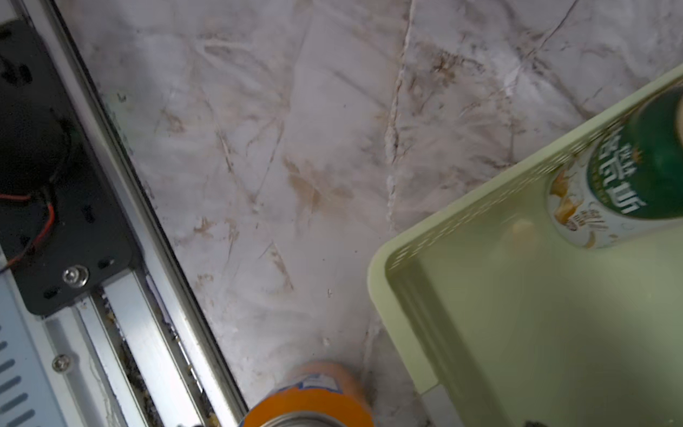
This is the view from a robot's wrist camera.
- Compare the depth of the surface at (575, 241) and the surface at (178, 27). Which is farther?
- The surface at (178, 27).
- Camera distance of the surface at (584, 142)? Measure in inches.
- 8.5 inches.
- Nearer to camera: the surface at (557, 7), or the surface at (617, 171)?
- The surface at (617, 171).
